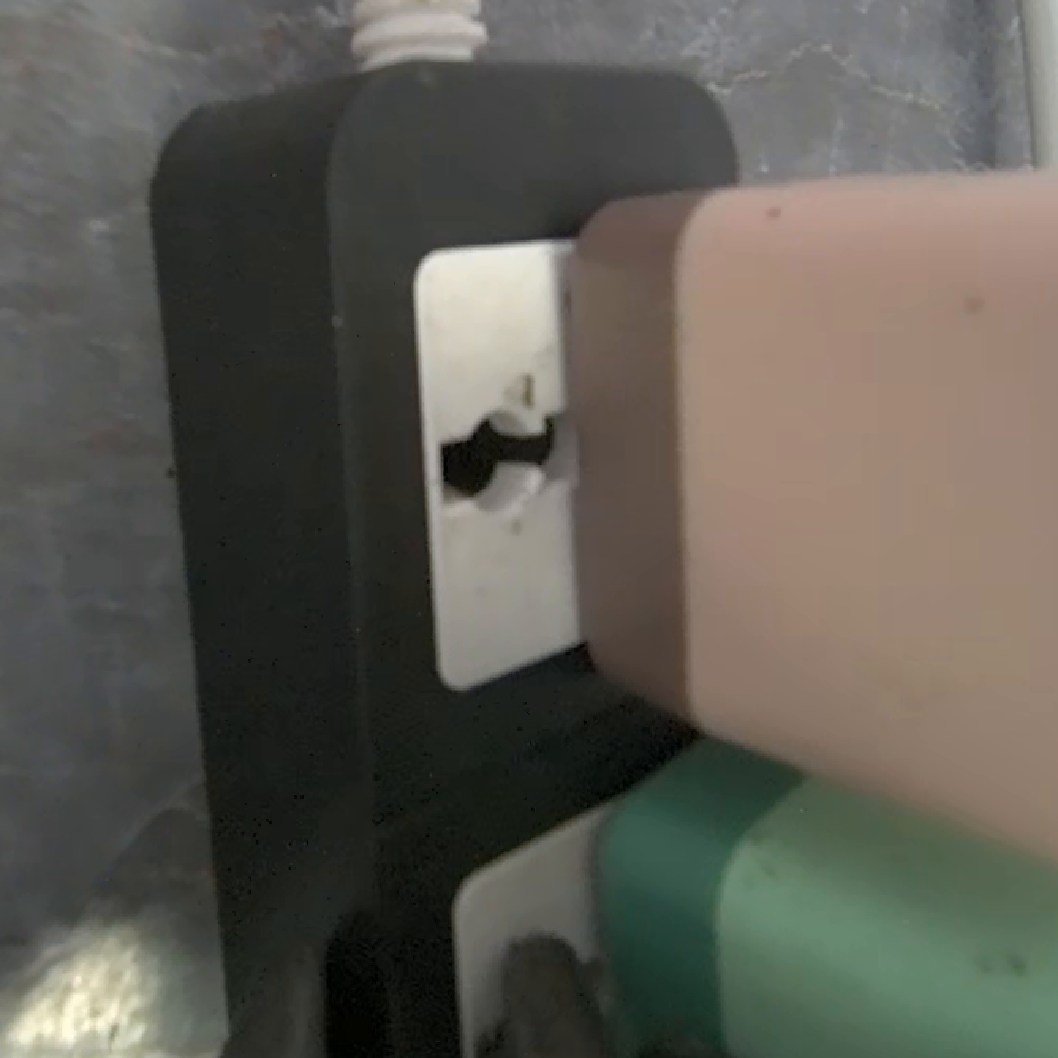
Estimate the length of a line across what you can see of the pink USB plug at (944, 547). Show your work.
Actual span ≈ 3.9 cm
Opposite edges: (944, 176), (944, 816)
Apparent span = 816 - 176 = 640 px
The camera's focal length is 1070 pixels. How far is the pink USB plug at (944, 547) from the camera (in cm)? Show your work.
Distance from the camera = focal length × actual span / apparent span = 1070 × 3.9 / 640 = 6.5 cm
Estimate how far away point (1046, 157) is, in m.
0.19
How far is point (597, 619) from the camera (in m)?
0.09
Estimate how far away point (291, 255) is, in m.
0.08
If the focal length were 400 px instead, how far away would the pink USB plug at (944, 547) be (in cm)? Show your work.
Distance from the camera = focal length × actual span / apparent span = 400 × 3.9 / 640 = 2.4 cm
